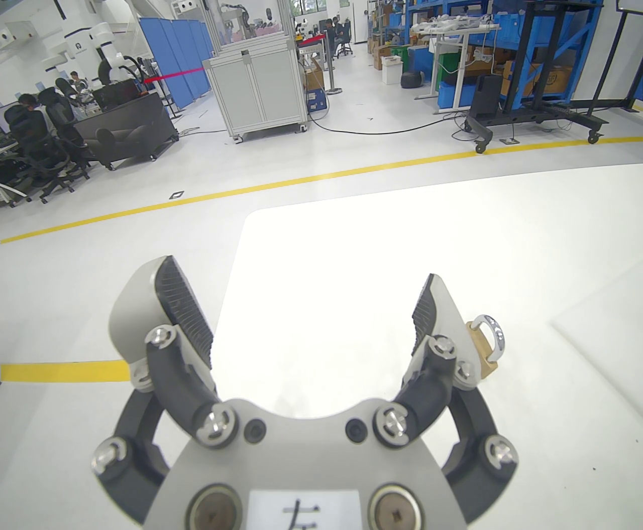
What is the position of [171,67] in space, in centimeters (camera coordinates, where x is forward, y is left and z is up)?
(545.1, 343.1, 478.0)

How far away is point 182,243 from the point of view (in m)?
1.715

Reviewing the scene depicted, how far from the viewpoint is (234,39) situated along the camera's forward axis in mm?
2356

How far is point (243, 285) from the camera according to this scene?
0.354 metres

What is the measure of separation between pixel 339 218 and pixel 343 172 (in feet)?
5.811

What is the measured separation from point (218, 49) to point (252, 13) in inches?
19.19

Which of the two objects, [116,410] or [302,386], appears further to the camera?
[116,410]

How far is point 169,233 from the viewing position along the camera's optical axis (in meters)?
1.844

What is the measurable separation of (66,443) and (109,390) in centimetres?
23.6

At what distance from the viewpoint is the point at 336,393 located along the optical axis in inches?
9.38

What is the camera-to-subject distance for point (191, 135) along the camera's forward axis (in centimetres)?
368.8

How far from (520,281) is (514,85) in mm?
2449

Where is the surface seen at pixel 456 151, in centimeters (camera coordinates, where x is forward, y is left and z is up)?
(198.6, -121.6, 96.7)

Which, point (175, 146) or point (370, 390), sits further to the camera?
point (175, 146)

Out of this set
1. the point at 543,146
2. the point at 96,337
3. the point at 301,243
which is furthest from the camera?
the point at 543,146

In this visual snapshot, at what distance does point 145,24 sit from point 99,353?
279.58 inches

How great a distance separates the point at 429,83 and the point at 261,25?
2603 mm

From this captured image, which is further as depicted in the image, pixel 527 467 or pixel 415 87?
pixel 415 87

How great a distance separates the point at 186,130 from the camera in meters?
4.014

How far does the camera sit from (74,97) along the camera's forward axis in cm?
288.1

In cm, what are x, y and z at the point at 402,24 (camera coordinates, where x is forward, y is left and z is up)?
(440.4, -175.7, 475.0)

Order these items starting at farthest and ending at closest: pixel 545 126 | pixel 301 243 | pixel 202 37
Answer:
pixel 202 37, pixel 545 126, pixel 301 243

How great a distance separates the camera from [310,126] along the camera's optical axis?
3003 millimetres
